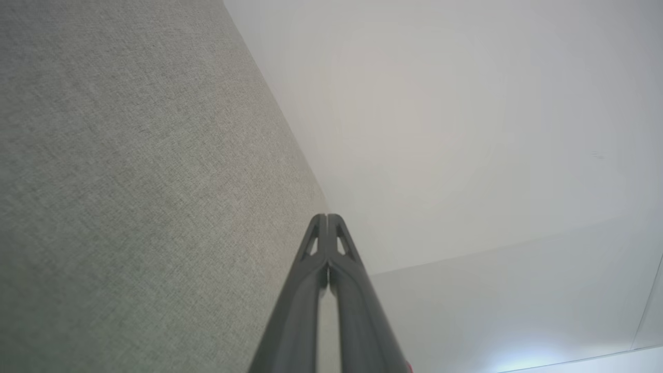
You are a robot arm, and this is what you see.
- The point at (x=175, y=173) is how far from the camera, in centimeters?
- 18.2 centimeters
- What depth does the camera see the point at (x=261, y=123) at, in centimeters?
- 32.9 centimeters
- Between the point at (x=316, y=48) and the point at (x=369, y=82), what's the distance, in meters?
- 0.137 meters
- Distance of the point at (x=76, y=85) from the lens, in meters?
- 0.139 meters
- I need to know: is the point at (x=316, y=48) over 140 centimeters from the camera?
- nope
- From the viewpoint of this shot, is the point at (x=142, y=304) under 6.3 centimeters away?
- nope
